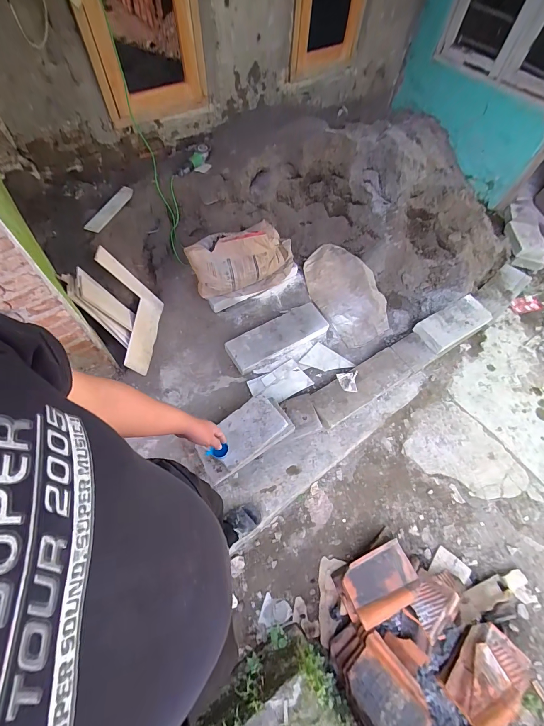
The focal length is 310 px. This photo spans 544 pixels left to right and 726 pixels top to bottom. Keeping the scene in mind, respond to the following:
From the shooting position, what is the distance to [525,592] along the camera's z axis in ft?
4.25

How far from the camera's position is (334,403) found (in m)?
1.61

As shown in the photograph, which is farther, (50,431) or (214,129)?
(214,129)

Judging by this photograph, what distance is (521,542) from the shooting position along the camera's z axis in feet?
4.57

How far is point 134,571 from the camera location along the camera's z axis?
0.24 meters

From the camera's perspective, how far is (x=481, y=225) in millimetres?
2003

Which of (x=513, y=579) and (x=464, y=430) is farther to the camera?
(x=464, y=430)

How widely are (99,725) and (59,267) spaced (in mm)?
1688

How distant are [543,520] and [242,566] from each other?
1411 millimetres

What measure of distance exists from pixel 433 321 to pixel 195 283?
1.44 meters

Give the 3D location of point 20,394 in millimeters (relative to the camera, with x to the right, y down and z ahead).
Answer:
(-181, 23, 220)

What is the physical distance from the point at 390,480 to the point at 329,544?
0.42m

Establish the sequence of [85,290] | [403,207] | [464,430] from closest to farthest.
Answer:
[85,290] → [464,430] → [403,207]

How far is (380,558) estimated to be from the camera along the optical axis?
4.153 ft

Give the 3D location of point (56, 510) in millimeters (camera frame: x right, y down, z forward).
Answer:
(-143, 98, 204)

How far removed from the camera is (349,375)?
168.5 cm

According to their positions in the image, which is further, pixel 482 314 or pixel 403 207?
pixel 403 207

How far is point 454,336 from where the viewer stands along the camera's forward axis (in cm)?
173.5

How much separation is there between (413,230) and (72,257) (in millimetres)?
2021

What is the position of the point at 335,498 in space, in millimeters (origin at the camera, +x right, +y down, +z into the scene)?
(309, 661, 1499)

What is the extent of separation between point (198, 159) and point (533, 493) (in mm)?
2529

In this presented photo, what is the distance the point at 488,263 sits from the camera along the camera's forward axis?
2.02m

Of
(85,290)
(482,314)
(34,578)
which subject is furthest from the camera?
(482,314)
